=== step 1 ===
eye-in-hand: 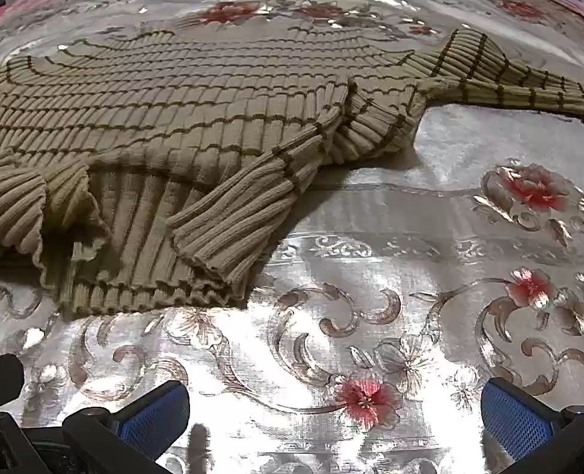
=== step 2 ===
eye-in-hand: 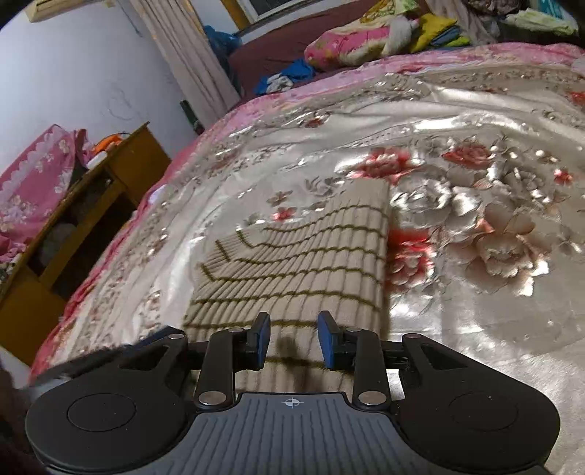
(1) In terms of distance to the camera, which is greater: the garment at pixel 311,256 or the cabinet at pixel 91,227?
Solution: The cabinet
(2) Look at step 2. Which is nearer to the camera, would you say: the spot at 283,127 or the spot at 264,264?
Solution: The spot at 264,264
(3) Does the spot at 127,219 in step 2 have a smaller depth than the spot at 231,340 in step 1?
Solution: No
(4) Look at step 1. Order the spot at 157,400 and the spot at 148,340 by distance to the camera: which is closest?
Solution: The spot at 157,400
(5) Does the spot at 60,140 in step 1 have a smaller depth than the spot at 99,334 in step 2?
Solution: Yes
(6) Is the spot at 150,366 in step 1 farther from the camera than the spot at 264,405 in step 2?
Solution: Yes
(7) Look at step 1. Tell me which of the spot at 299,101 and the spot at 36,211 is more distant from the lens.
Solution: The spot at 299,101
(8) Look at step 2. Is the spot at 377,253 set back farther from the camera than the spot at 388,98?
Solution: No
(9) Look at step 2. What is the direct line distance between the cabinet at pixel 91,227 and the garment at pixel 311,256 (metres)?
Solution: About 1.226m
